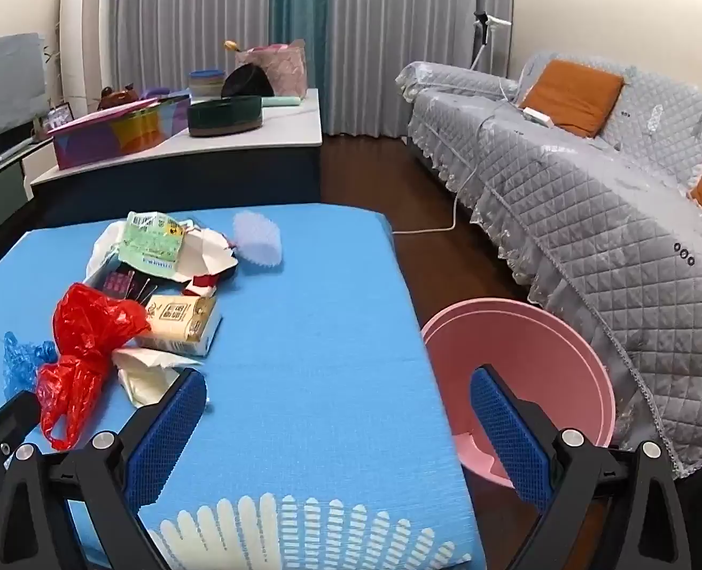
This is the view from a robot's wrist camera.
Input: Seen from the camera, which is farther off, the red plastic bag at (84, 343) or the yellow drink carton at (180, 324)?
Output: The yellow drink carton is further away.
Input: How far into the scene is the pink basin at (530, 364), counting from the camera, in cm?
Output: 39.5 cm.
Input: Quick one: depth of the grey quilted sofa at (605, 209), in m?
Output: The camera is 0.466 m from the grey quilted sofa at (605, 209).
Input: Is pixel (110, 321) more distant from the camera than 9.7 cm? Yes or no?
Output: yes
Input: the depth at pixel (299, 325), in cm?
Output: It's about 29.7 cm away.
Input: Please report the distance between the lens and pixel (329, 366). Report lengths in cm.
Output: 26.2 cm or so.
